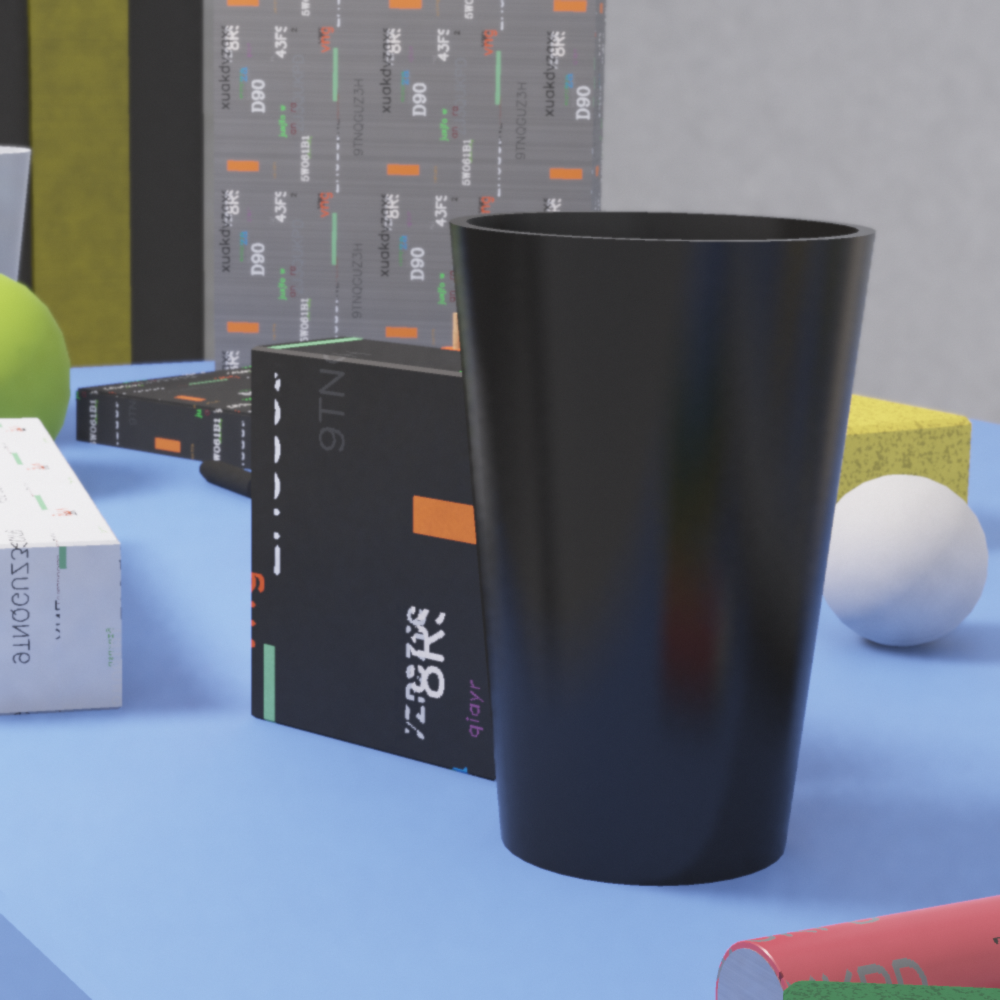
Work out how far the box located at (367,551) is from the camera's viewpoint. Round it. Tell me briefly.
Close to 50 centimeters.
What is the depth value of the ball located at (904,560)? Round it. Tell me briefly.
Depth: 59 centimeters.
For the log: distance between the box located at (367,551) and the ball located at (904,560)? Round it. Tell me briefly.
About 15 centimeters, straight-line.
